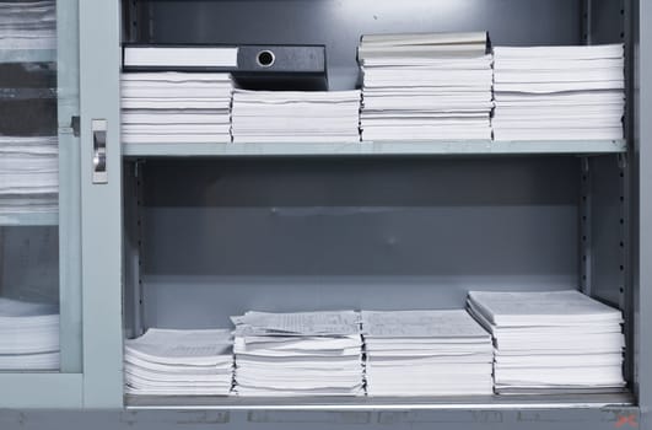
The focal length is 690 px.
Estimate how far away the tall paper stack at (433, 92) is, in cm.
124.0
